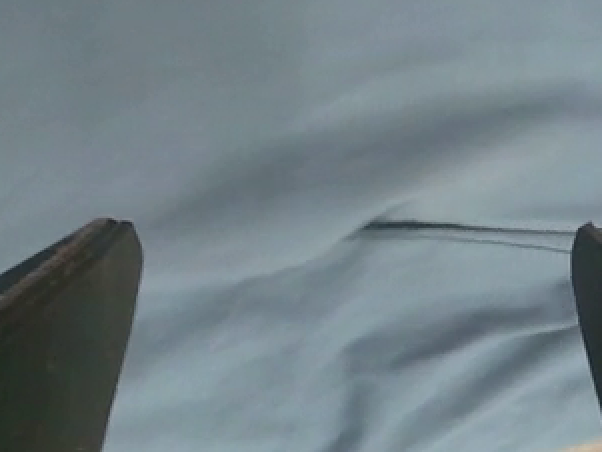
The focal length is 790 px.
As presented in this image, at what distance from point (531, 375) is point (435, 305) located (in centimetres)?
6.1

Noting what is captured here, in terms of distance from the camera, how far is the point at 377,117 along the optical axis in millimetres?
274

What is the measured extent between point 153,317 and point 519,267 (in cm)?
14.4

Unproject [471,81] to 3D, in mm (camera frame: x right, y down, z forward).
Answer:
(62, -53, 281)

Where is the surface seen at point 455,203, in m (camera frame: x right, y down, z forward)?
(0.059, -0.009, 0.298)

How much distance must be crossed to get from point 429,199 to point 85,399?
19.0cm

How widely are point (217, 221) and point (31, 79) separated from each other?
0.075 m

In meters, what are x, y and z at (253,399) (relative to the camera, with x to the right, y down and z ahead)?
(-0.017, 0.063, 0.300)

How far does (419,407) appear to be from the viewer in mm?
328

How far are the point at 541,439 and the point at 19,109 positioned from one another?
0.261m

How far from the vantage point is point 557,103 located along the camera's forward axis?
296 millimetres

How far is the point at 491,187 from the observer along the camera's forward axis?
11.79 inches

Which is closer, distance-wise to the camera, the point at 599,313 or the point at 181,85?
the point at 599,313

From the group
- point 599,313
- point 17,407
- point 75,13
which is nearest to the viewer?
point 17,407

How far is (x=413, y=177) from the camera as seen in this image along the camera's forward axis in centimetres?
28.8

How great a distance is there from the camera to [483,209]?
11.91 inches

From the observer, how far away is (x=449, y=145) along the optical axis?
0.288m

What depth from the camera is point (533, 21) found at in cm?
28.1

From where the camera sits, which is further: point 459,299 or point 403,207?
point 459,299

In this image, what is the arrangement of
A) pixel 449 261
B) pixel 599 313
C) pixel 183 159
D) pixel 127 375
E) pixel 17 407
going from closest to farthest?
pixel 17 407 < pixel 599 313 < pixel 183 159 < pixel 127 375 < pixel 449 261

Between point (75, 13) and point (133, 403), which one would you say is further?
point (133, 403)

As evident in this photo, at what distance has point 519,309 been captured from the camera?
0.324m

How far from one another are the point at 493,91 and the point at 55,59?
0.153 m
